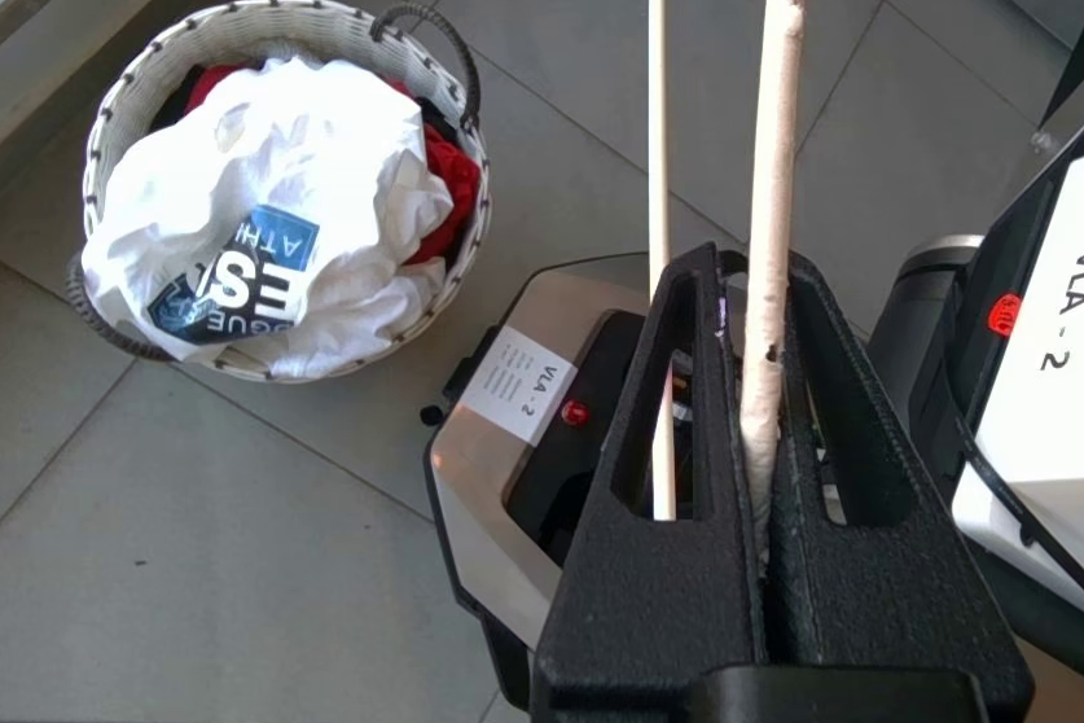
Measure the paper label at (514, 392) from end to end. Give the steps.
Actual size ≈ 10.0 cm
Edges: (496, 423), (542, 346)
Size in pixels = √((542 − 496)² + (423 − 346)²) = 90 px
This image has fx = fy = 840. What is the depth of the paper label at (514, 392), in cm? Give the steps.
Depth = focal length × actual size / size in pixels = 840 × 10.0 / 90 = 93.3 cm
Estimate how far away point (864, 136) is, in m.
1.499
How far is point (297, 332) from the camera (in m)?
0.768
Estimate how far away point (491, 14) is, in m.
1.278
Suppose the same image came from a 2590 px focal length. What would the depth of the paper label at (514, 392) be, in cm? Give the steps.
Depth = focal length × actual size / size in pixels = 2590 × 10.0 / 90 = 287.8 cm
